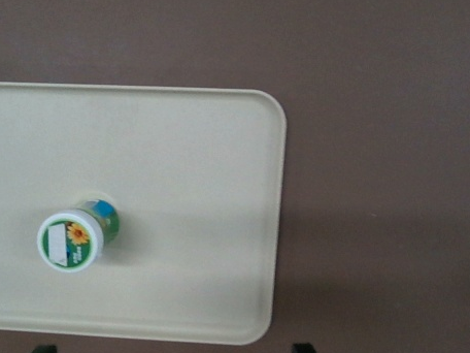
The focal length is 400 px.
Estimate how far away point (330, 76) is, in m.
0.385
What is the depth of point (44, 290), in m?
0.441
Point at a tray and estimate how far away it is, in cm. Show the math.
Location: (187, 162)
Opposite edges: (90, 334), (97, 85)
Span in pixels = sqrt((97 - 90)^2 + (334 - 85)^2) = 249 px
Real span: about 27.0 cm
Distance from the camera = focal length * real span / span in pixels = 400 * 27.0 / 249 = 43.4 cm
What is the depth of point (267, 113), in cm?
39.2
